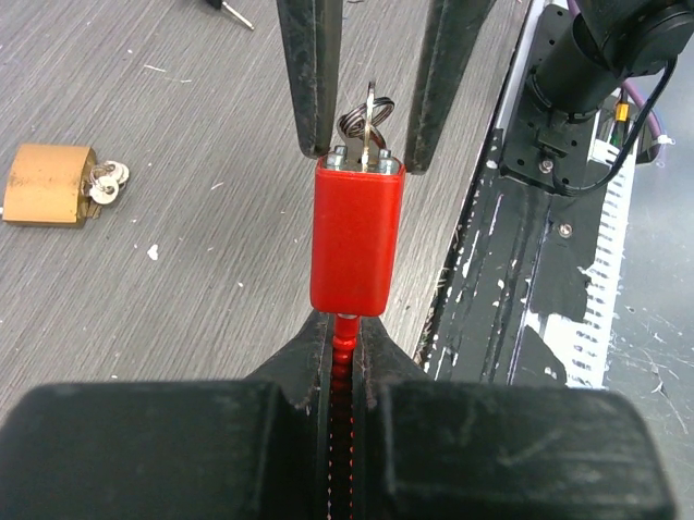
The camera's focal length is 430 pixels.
Query: Which one is more in the foreground, the point at x=248, y=494 or the point at x=569, y=185?
Options: the point at x=569, y=185 | the point at x=248, y=494
Result: the point at x=248, y=494
Query: From the point at x=324, y=71, how far is the point at x=569, y=185?
Options: 0.321 m | 0.214 m
Result: 0.321 m
Query: How much farther than the point at x=244, y=133 is the point at x=497, y=77 from the camera?
Options: 0.055 m | 0.088 m | 0.035 m
Result: 0.055 m
Query: How far from the camera would you say the point at x=324, y=71 is?
Options: 0.052 m | 0.087 m | 0.143 m
Result: 0.087 m
Query: Report the depth difference of the point at x=401, y=72 with respect to the point at x=647, y=382.
Options: 0.090 m | 0.039 m | 0.025 m | 0.059 m
Result: 0.059 m
Query: Could you tell me how far apart the point at x=244, y=133 and the point at x=401, y=72 really are?
Options: 0.545 m | 0.352 m | 0.147 m | 0.227 m
Result: 0.147 m
Query: Distance from the point at x=248, y=494 to the point at x=647, y=382?
Options: 0.241 m | 0.104 m | 0.365 m | 0.159 m
Result: 0.365 m
